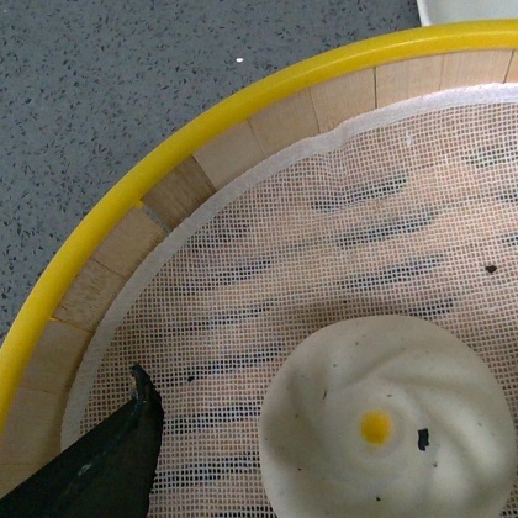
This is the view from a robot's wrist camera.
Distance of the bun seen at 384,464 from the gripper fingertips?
approximately 0.5 inches
